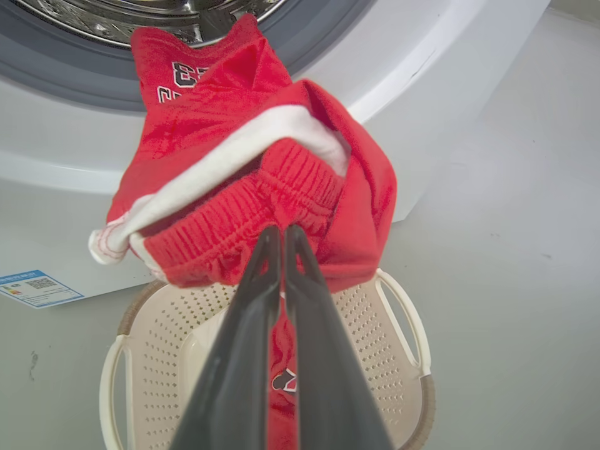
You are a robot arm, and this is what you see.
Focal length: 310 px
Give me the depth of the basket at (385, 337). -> Close to 37.3 centimeters.
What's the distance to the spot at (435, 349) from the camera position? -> I'd estimate 46.2 centimeters.
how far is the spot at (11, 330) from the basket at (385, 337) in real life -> I'd say 53.4 centimeters.
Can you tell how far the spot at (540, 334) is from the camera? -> 47.9 centimeters, roughly.
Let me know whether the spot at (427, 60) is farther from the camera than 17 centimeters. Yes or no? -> Yes.
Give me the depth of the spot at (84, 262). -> Around 36.5 centimeters.
